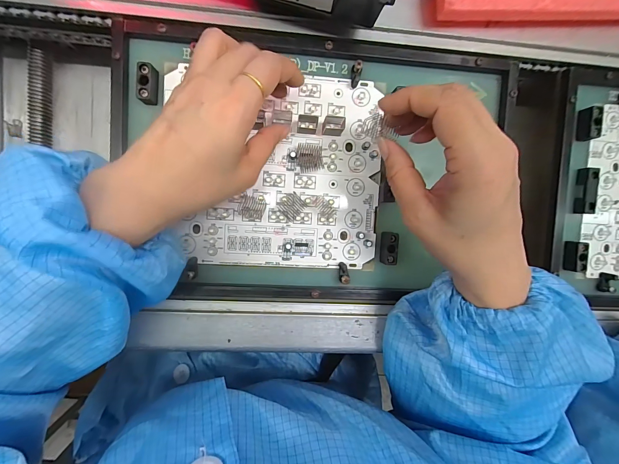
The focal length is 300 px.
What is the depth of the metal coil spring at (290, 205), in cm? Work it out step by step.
Opposite edges: (281, 197), (300, 215)
Physical size ≈ 2.4 cm
Size in pixels = √((300 - 281)² + (215 - 197)²) = 26 px
Depth = focal length × physical size / size in pixels = 300 × 2.4 / 26 = 27.7 cm
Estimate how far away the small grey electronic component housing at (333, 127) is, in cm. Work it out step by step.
Opposite edges: (322, 125), (345, 125)
Physical size ≈ 2.1 cm
Size in pixels = 345 - 322 = 23 px
Depth = focal length × physical size / size in pixels = 300 × 2.1 / 23 = 27.4 cm
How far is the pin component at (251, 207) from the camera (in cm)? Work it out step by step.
Opposite edges: (238, 205), (265, 210)
Physical size ≈ 2.5 cm
Size in pixels = √((265 - 238)² + (210 - 205)²) = 27 px
Depth = focal length × physical size / size in pixels = 300 × 2.5 / 27 = 27.8 cm
